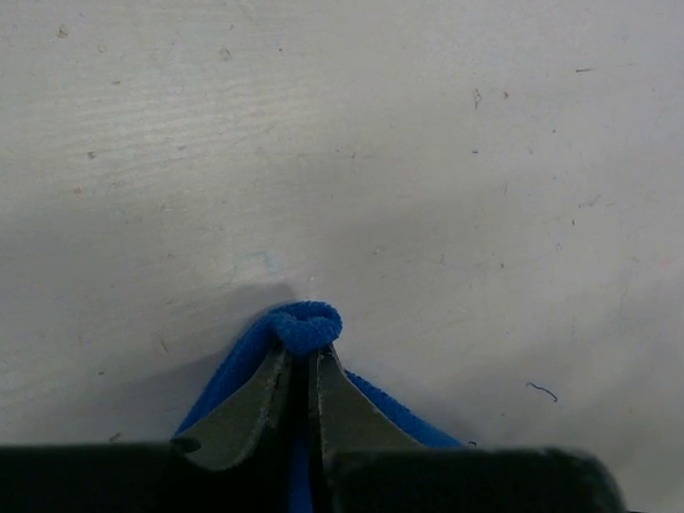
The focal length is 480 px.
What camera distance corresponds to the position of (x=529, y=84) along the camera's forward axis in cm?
19.5

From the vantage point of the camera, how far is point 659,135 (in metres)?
0.24

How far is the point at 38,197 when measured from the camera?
121 millimetres

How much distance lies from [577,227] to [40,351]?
21.5 cm

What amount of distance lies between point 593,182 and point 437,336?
10.7 cm

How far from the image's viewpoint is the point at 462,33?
178 mm

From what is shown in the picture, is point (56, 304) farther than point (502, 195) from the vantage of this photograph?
No

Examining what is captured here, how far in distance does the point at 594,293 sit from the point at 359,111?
150mm

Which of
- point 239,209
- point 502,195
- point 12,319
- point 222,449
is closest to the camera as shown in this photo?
point 222,449

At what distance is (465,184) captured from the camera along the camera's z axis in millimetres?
185

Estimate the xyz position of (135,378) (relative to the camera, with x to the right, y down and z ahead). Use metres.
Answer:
(-0.060, 0.036, 0.136)

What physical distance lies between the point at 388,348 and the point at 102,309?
98 millimetres

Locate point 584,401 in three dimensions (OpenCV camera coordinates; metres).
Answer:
(0.121, 0.072, 0.235)

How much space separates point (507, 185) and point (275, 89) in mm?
103

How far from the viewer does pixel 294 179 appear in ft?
0.50

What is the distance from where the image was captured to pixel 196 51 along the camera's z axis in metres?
0.14

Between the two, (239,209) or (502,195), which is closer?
(239,209)

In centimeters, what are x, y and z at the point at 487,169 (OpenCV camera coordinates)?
(5.8, -3.4, 19.0)

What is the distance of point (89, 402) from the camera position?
13.1 cm

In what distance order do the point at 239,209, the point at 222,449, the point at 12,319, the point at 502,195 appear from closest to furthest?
the point at 222,449 < the point at 12,319 < the point at 239,209 < the point at 502,195

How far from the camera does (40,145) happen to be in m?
0.12

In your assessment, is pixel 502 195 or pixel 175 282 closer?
pixel 175 282
